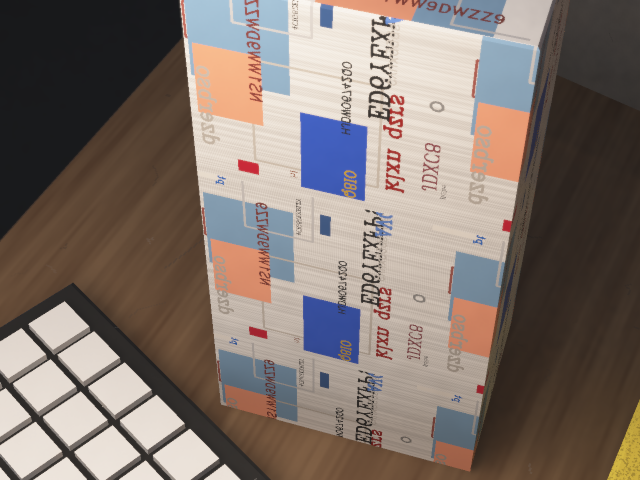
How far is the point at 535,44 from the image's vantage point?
11.93 inches

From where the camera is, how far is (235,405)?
45.9 cm

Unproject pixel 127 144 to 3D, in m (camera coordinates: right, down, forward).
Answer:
(-0.084, -0.042, 0.555)

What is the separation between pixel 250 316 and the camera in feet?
1.368

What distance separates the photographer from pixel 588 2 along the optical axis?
0.549m

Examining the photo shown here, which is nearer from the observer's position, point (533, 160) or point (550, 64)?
point (550, 64)

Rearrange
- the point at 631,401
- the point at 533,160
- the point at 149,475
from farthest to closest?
1. the point at 631,401
2. the point at 149,475
3. the point at 533,160

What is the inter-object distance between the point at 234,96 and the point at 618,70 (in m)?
0.270

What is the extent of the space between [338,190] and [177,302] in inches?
6.04

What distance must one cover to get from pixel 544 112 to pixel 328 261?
79mm

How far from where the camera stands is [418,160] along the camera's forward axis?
0.341 metres

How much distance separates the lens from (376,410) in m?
0.434

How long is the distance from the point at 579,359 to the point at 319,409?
4.10 inches

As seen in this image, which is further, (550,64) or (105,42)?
(105,42)

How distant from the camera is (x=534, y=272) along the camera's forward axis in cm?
50.6

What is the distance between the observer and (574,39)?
56.7cm

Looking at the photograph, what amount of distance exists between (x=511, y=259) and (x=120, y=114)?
0.240 meters

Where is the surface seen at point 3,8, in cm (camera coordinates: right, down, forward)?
(-44.5, -32.6, 178.0)

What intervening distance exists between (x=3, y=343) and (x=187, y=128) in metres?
0.145

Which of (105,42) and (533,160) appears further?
(105,42)

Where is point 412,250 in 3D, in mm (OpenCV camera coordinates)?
(27, 3, 368)

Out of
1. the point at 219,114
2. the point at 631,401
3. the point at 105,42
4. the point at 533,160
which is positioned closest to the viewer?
the point at 219,114

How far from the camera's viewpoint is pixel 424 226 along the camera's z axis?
359 mm
